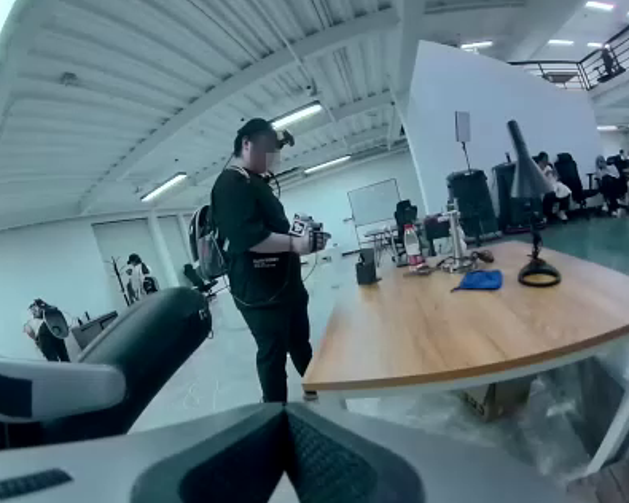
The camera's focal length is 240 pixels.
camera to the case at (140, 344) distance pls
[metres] 0.13 metres or so.
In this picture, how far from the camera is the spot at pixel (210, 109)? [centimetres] 249 centimetres or so.
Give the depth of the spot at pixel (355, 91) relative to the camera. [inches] Approximately 142 inches.
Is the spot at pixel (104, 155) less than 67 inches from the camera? no
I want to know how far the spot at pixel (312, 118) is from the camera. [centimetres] Somewhere near 408 centimetres.
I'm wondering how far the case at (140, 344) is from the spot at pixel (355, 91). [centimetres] It comes to 443 centimetres.
